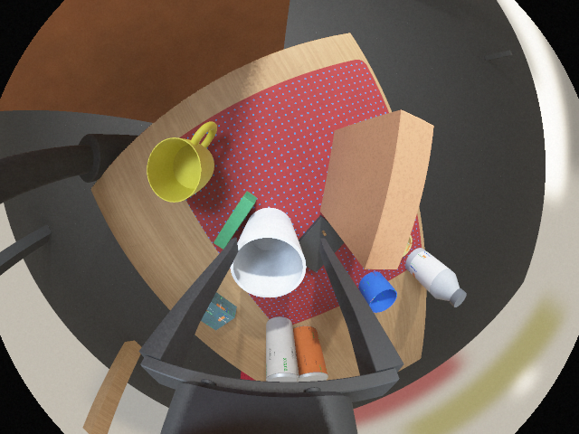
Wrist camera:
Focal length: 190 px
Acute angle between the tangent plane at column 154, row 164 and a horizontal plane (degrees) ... 89°
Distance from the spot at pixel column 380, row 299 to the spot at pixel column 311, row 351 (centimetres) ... 16.2 cm
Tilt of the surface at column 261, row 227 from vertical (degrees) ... 2°
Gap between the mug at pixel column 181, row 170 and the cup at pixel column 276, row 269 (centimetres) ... 7.2 cm
